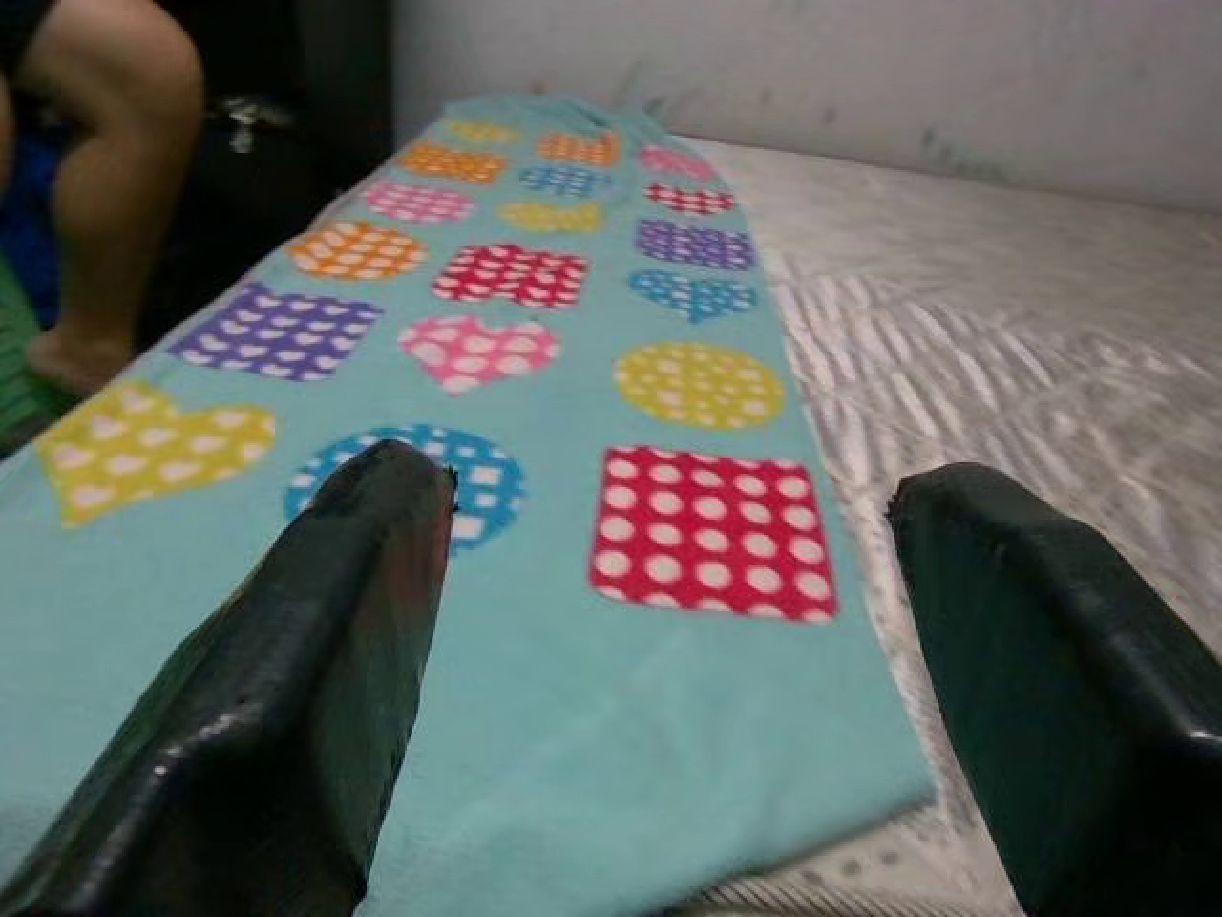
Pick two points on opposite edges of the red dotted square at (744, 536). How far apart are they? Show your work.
Real size ≈ 13.6 cm
Opposite edges: (598, 520), (826, 545)
Size in the image = √((826 − 598)² + (545 − 520)²) = 229 px
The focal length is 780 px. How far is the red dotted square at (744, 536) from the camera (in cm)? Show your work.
Depth = focal length × real size ÷ size in the image = 780 × 13.6 ÷ 229 = 46.3 cm
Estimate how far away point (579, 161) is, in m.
1.090
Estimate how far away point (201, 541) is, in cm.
40.3
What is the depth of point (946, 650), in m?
0.090
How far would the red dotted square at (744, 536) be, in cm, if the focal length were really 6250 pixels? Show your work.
Depth = focal length × real size ÷ size in the image = 6250 × 13.6 ÷ 229 = 371.2 cm
